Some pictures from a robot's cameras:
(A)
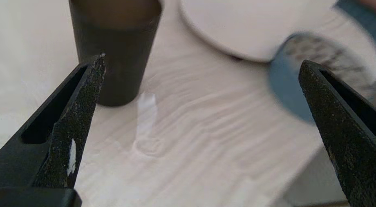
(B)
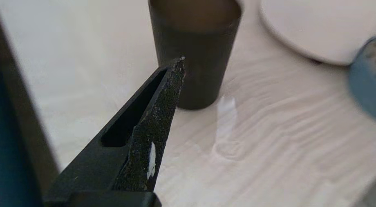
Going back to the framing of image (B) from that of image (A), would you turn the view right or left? left
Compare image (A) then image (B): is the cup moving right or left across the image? right
